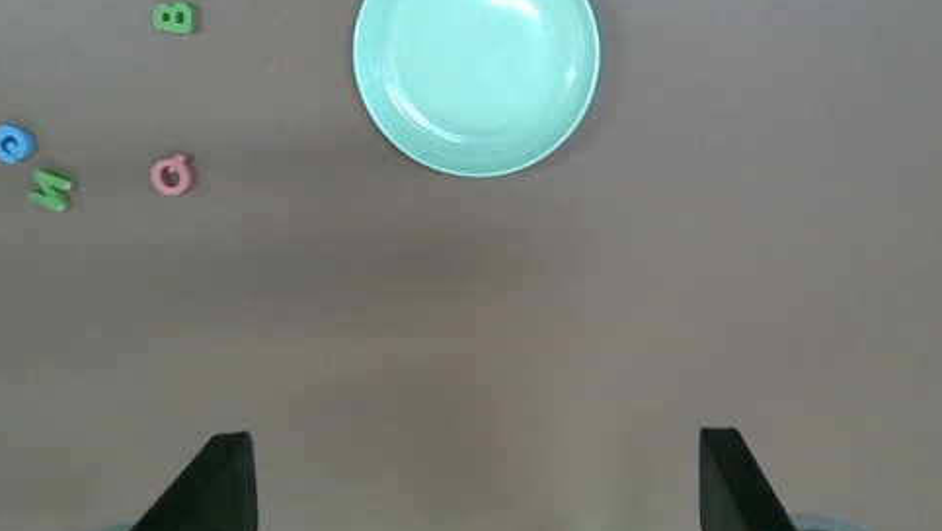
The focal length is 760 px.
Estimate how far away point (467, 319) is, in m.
0.676
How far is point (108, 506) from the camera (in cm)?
72.1
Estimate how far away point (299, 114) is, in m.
0.643
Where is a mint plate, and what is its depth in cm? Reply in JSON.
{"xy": [474, 49], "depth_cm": 62.6}
